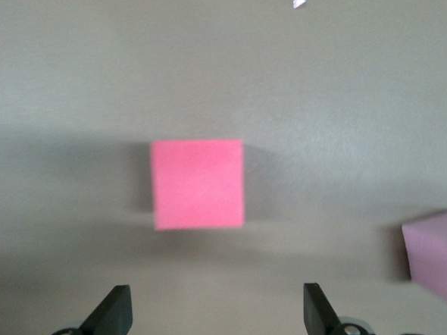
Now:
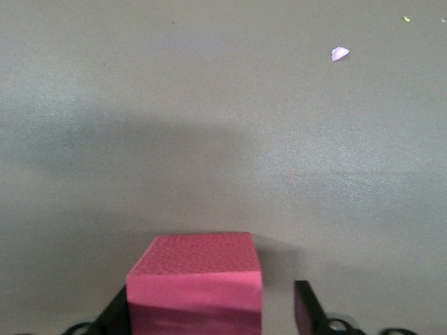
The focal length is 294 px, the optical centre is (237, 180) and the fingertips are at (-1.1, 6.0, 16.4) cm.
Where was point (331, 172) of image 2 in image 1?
[297, 91]
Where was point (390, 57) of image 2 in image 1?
[335, 4]
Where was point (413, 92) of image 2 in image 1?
[355, 30]
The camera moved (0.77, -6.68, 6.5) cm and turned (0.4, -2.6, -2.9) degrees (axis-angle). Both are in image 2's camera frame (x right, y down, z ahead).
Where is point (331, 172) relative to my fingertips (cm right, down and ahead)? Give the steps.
Match in image 1: (297, 91)
Lens distortion: small
Corrected for the turn = (297, 91) rotated by (-0.4, 2.6, 2.9) degrees = (315, 96)
Disparity in y = 96 - 172 = -76 px
Pixels from centre = 96 - 180 = -84 px
Depth = (focal length · move down - pixels from centre · move ahead) / disparity = (294 · (-6.68) - (-84) · 6.5) / (-76) = (-1963.92 - (-546)) / (-76) = -1417.92 / (-76) = 18.7 cm
Right of the camera = (x - centre x) · depth / focal length = (331 - 237) · 18.7 / 294 = 6.0 cm
Down from the camera = (y - centre y) · depth / focal length = (172 - 180) · 18.7 / 294 = -0.5 cm
From the fingertips = (right, down, depth) - fingertips = (6.0, -0.5, 18.7) - (-1.1, 6.0, 16.4) = (7.1, -6.5, 2.3) cm
If I closed now, would that point be between the fingertips? no
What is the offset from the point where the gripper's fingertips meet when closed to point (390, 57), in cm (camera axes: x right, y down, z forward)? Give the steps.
Match in image 1: (335, 4)
Lens distortion: small
Corrected for the turn = (335, 4) rotated by (-0.4, 2.6, 2.9) degrees = (359, 9)
Disparity in y = 9 - 57 = -48 px
Pixels from centre = 9 - 180 = -171 px
Depth = (focal length · move down - pixels from centre · move ahead) / disparity = (294 · (-6.68) - (-171) · 6.5) / (-48) = (-1963.92 - (-1111.5)) / (-48) = -852.42 / (-48) = 17.8 cm
Right of the camera = (x - centre x) · depth / focal length = (390 - 237) · 17.8 / 294 = 9.3 cm
Down from the camera = (y - centre y) · depth / focal length = (57 - 180) · 17.8 / 294 = -7.4 cm
From the fingertips = (right, down, depth) - fingertips = (9.3, -7.4, 17.8) - (-1.1, 6.0, 16.4) = (10.4, -13.4, 1.4) cm
If I closed now, would that point be between the fingertips? no
